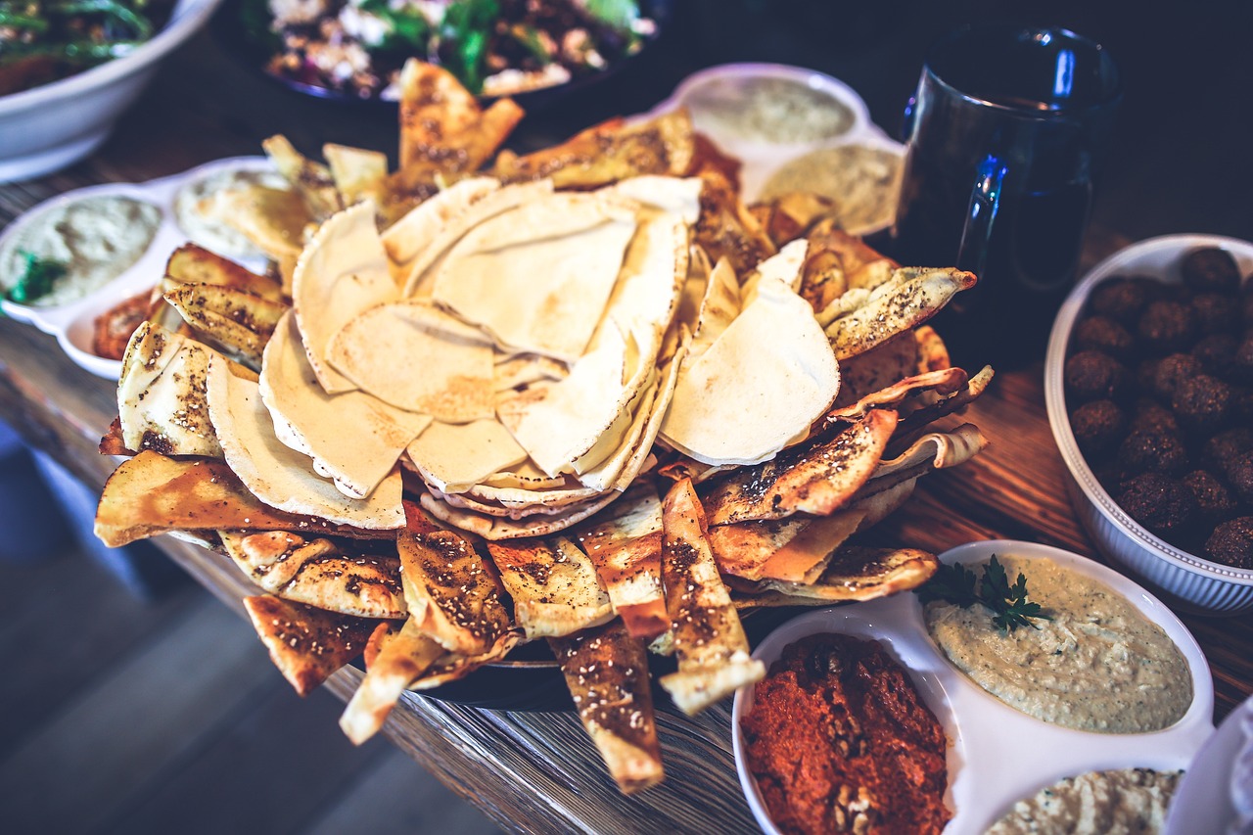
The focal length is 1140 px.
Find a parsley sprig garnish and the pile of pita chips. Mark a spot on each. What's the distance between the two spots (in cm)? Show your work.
Parsley sprig garnish: pixel (987, 594), depth ≈ 50.7 cm
Pile of pita chips: pixel (535, 415), depth ≈ 54.6 cm
Offset in the image plane ≈ 21.8 cm
Depth offset = 54.6 - 50.7 = 3.9 cm
Total distance = √(offset in the image plane² + depth offset²) = √(21.8² + 3.9²) = 22.1 cm
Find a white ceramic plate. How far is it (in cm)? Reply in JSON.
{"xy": [778, 152], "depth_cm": 78.8}
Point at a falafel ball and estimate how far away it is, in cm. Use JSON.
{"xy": [1159, 501], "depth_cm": 52.2}
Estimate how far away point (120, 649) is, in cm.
93.0
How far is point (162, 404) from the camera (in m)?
0.499
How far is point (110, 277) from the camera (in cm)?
71.4
